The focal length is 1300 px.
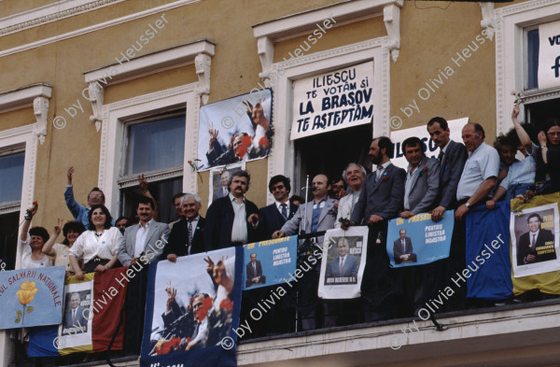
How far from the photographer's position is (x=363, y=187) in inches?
533

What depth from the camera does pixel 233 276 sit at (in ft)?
46.6

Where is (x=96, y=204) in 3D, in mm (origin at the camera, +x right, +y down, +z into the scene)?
(-2212, 259, 15641)

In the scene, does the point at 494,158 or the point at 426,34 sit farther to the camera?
the point at 426,34

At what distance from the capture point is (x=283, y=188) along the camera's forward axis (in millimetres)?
14508

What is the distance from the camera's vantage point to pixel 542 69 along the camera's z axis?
14.5m

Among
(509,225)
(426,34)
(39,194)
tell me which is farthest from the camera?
(39,194)

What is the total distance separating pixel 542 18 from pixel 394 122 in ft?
6.91

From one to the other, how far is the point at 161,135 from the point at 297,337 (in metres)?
5.06

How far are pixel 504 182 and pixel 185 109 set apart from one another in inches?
232

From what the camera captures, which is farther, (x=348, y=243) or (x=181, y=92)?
(x=181, y=92)

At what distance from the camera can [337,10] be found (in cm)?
1594

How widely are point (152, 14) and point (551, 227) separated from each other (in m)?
7.62

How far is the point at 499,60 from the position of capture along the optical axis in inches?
577

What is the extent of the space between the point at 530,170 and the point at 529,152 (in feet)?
0.74

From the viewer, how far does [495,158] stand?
12586 mm

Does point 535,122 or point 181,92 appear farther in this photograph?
point 181,92

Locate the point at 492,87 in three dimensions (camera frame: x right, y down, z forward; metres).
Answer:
(2.40, -1.09, 14.65)

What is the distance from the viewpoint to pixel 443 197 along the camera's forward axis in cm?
1287

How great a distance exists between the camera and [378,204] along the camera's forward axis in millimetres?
13367

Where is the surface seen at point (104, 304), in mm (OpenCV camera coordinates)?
(-2068, 1426, 15242)

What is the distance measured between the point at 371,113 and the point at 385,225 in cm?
270

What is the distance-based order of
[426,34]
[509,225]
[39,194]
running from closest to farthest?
[509,225]
[426,34]
[39,194]
